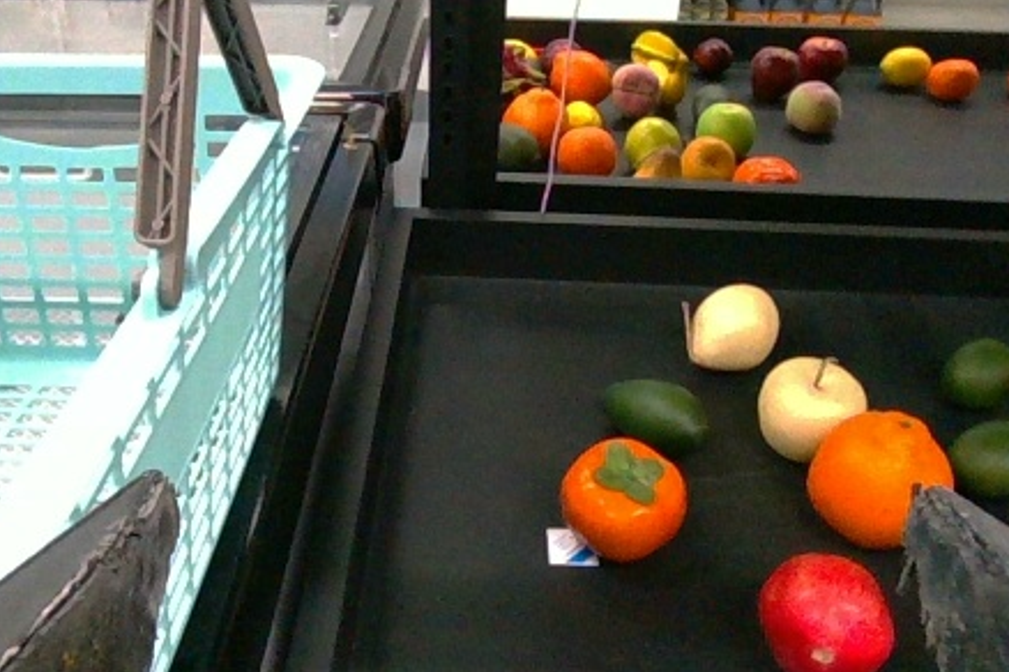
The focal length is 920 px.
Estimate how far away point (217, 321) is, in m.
0.33
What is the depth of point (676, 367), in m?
0.86
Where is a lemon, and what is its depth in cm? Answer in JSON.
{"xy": [906, 65], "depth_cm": 160.3}
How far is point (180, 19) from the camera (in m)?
0.27
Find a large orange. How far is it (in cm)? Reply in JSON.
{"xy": [876, 456], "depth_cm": 63.9}
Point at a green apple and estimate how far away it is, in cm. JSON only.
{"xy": [726, 120], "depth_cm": 129.0}
